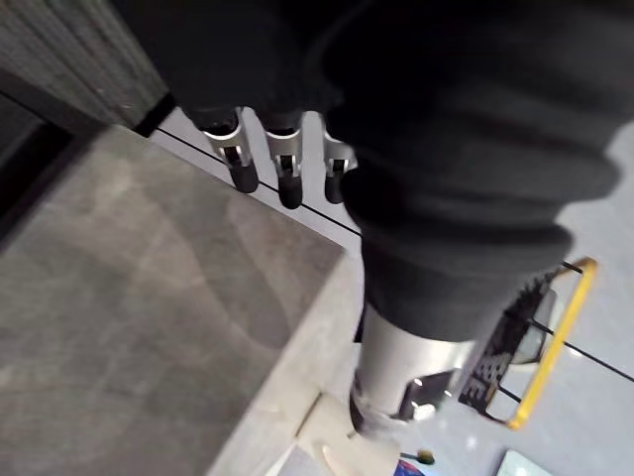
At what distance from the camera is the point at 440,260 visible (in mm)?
64

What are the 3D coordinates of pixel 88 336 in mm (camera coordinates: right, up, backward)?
(-99, -36, -123)

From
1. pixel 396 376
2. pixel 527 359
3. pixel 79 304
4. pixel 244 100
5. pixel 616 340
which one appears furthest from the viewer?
pixel 616 340

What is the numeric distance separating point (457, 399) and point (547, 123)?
1.928ft

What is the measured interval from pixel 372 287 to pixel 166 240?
0.099m

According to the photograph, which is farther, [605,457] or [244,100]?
[605,457]

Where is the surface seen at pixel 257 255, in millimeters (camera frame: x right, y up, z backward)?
(-30, -3, -128)

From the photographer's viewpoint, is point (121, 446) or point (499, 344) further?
point (499, 344)

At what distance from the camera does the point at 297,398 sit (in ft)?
0.571

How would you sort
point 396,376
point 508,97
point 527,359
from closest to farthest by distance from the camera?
point 508,97 → point 396,376 → point 527,359

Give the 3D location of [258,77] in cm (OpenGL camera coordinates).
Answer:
(-1.5, 3.7, -6.3)

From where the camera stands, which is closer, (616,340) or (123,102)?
(616,340)

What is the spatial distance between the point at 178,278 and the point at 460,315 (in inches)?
4.36

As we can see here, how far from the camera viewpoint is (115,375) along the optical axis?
117mm

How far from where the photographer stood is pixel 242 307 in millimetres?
121

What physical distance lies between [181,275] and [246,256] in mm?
29

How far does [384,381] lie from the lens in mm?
110

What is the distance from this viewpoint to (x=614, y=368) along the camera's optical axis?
1.665ft

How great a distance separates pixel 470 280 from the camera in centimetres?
6.8

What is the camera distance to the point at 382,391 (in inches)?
4.43

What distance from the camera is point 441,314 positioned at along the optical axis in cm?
8.0

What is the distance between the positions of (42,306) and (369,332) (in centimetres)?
14.3

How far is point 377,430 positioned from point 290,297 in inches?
3.15
